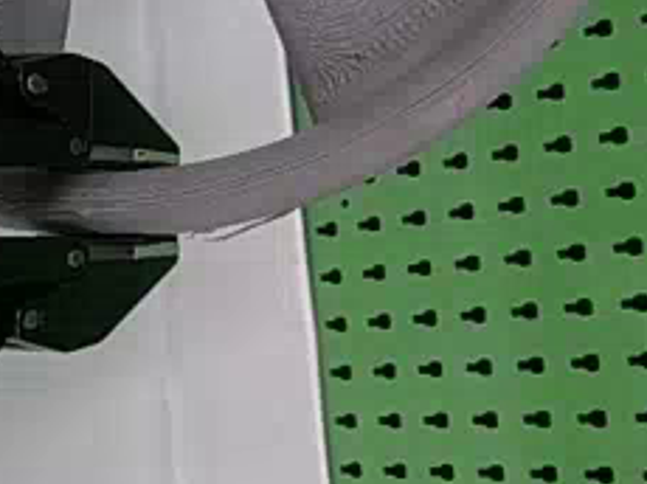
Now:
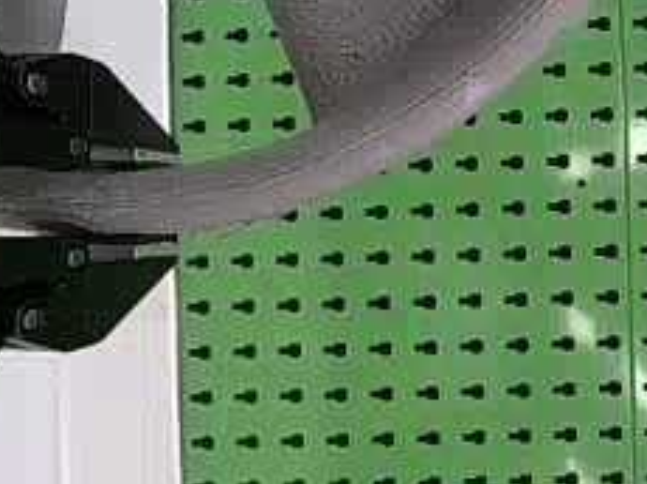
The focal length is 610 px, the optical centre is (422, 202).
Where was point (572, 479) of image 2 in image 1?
out of view
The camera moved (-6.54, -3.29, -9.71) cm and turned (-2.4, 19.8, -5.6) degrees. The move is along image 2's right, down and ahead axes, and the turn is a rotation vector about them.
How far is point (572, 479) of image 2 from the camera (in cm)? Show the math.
In image 1: out of view, so can't triangulate
Depth by eye: about 66.2 cm
